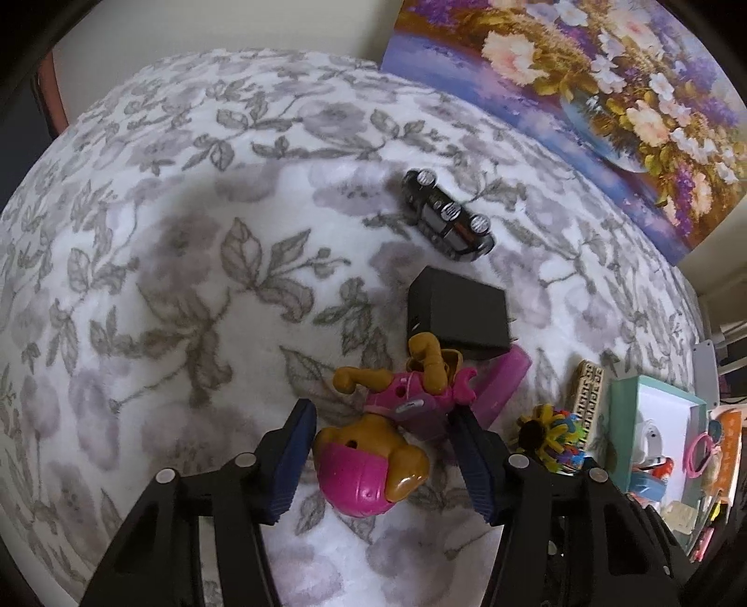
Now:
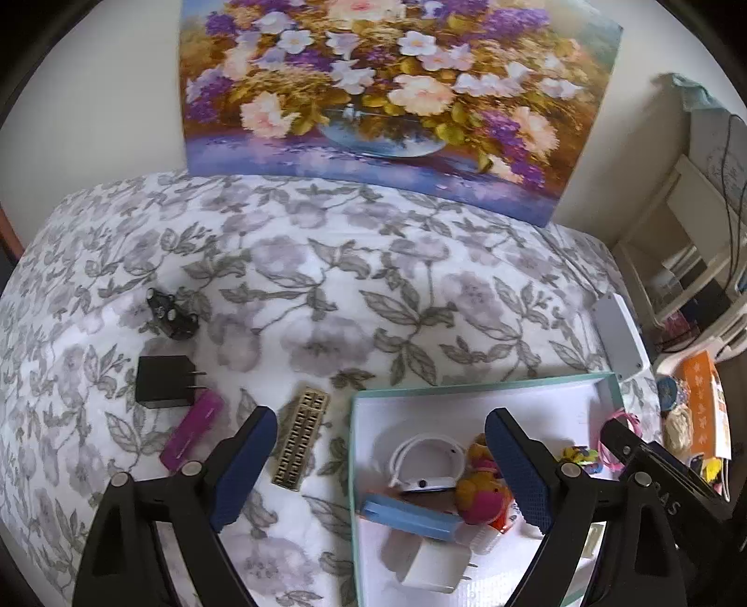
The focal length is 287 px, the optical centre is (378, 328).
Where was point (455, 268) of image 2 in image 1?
[643, 281]
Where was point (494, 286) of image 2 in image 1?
[659, 307]
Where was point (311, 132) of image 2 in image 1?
[550, 98]
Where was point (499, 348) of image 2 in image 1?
[663, 360]
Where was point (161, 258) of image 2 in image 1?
[382, 140]
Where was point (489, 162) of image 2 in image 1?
[665, 201]
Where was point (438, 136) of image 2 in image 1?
[644, 162]
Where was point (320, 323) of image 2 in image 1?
[593, 297]
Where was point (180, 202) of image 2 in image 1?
[383, 90]
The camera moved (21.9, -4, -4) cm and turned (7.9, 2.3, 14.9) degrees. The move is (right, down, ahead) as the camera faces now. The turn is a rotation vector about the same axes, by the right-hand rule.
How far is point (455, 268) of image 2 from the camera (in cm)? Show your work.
Same point in image 1: (643, 281)
Lens distortion: too large to triangulate
Estimated depth ≈ 30.8 cm
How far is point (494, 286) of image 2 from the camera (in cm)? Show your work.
Same point in image 1: (659, 307)
Lens distortion: too large to triangulate
Estimated depth ≈ 30.6 cm
